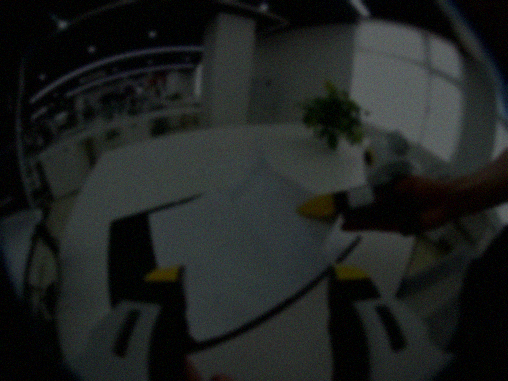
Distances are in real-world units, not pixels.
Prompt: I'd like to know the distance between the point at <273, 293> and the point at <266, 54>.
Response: roughly 12.9 feet

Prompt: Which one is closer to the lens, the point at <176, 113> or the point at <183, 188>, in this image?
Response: the point at <183, 188>

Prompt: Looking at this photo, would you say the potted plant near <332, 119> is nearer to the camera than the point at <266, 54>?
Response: yes

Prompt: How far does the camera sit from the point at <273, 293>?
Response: roughly 0.7 feet

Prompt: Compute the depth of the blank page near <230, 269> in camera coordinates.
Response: roughly 0.8 feet

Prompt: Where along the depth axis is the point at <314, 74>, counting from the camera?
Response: roughly 7.0 feet

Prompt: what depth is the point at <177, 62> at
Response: roughly 15.6 feet

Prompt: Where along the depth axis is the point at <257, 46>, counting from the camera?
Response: roughly 9.1 feet

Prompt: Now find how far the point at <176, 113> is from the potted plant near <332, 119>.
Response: roughly 6.8 feet

